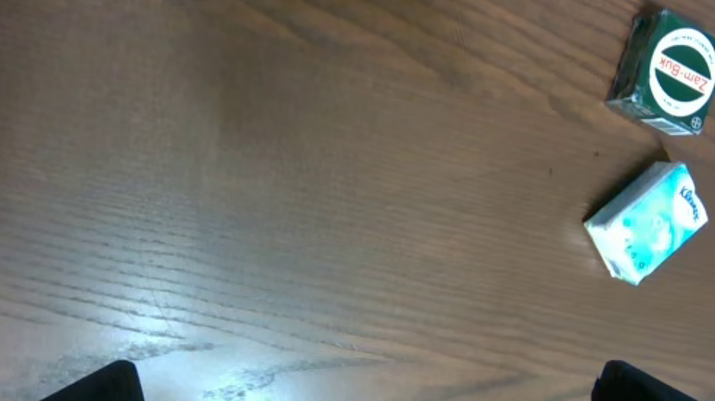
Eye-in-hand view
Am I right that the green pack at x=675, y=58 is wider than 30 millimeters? yes
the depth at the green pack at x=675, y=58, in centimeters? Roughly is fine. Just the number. 31
